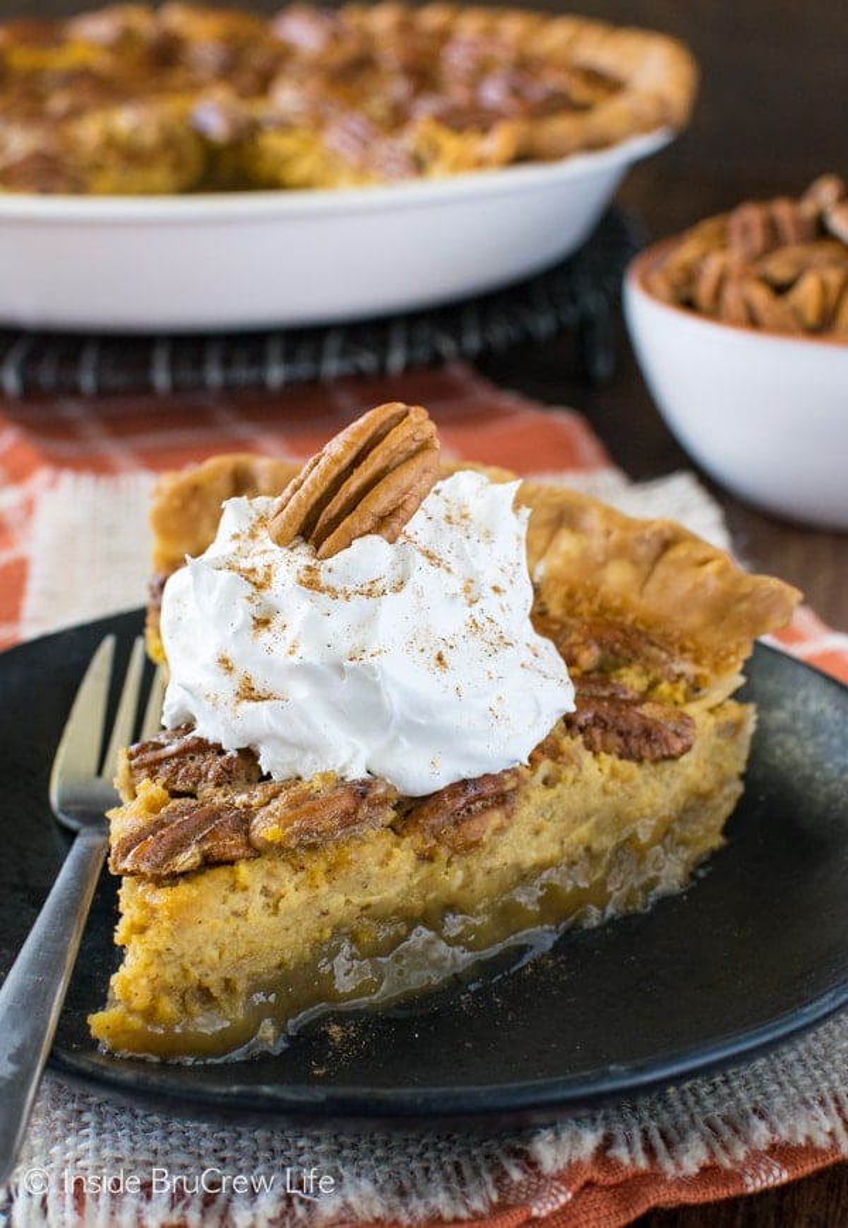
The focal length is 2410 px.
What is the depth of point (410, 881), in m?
0.36
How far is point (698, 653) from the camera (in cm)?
40.1
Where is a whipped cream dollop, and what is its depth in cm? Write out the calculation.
Pixel: (368, 643)
Endpoints: (164, 646), (551, 643)
Span in pixels = sqrt((551 - 164)**2 + (646 - 643)**2) = 387 px
True span ~ 5.8 cm
Distance from the camera = focal length * true span / span in pixels = 2410 * 5.8 / 387 = 36.1 cm
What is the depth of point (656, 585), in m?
0.41
